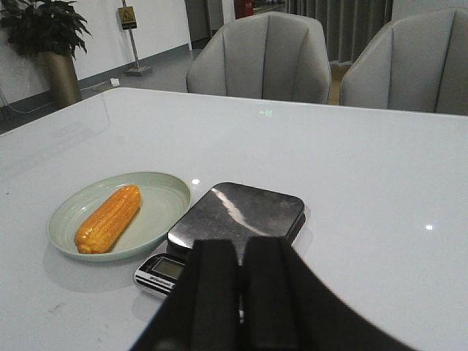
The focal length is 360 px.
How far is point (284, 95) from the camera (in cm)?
120.1
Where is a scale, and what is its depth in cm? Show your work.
Pixel: (236, 212)
Edge pixels: (145, 259), (294, 196)
Size in the image = sqrt((294 - 145)^2 + (259 - 196)^2) = 162 px
True size: about 20.3 cm
Distance from the camera = focal length * true size / size in the image = 360 * 20.3 / 162 = 45.1 cm
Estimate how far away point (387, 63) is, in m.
1.035
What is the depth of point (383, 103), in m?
1.059
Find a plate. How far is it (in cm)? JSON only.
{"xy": [166, 197], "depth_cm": 55.9}
